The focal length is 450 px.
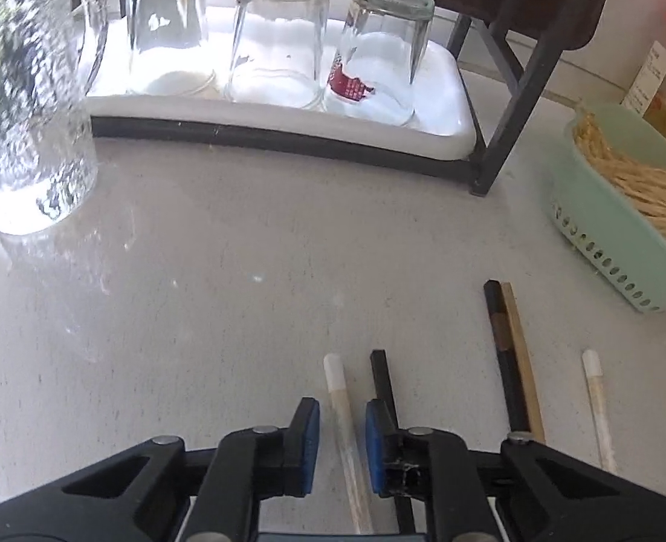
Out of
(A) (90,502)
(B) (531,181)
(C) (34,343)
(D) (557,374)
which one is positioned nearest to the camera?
(A) (90,502)

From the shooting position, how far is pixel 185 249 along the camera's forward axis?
0.691 ft

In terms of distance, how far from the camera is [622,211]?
197mm

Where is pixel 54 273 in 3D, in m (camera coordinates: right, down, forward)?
(-0.135, -0.001, 0.190)

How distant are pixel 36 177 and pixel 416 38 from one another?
223mm

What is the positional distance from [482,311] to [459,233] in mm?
51

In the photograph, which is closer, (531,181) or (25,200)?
(25,200)

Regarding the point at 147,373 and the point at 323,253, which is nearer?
the point at 147,373

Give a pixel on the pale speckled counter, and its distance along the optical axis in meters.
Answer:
[199, 262], 0.207 meters

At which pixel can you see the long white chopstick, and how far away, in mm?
(333,374), 185 mm

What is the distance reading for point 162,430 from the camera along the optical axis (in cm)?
15.9

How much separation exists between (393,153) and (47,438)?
0.228 m

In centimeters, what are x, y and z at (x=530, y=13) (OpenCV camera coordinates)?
(12.7, -17.2, 24.2)

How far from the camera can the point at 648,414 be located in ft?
0.644

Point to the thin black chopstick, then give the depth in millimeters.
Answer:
[380,372], 186 millimeters

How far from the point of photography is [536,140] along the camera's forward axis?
1.077 feet

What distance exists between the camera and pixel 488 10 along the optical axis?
247 millimetres

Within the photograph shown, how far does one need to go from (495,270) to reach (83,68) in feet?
0.876

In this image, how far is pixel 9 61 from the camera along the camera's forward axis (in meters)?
0.137

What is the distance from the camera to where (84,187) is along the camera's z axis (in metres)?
0.218
